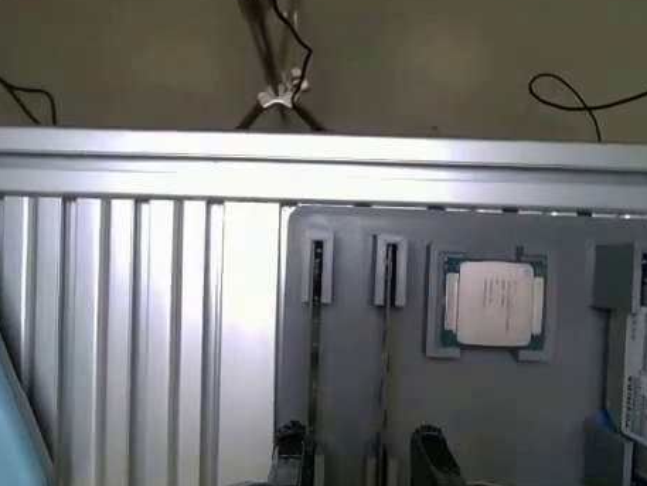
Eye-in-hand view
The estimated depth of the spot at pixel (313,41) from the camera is 1154 mm.
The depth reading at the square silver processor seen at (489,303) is 276 mm.
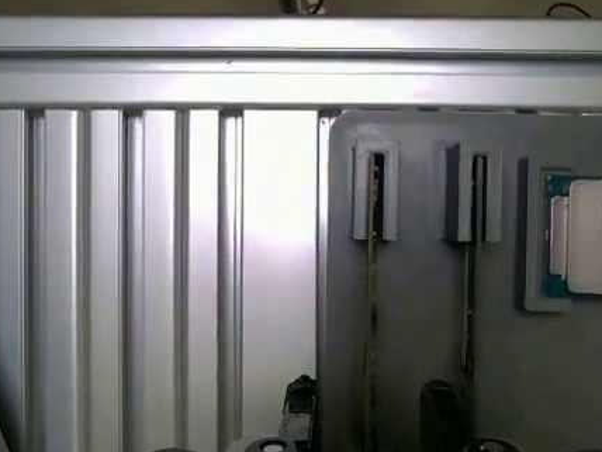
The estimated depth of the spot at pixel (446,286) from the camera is 210 mm.
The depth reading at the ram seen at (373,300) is 212 mm.
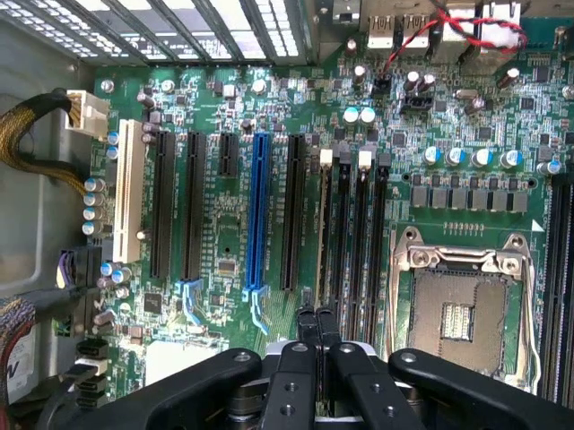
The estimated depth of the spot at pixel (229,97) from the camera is 215 mm.
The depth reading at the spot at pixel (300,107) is 210 mm.
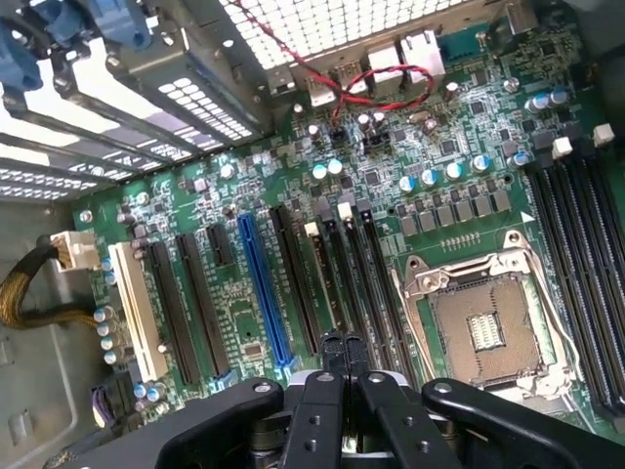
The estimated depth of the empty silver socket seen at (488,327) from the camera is 216 mm.
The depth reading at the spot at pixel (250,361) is 238 mm.
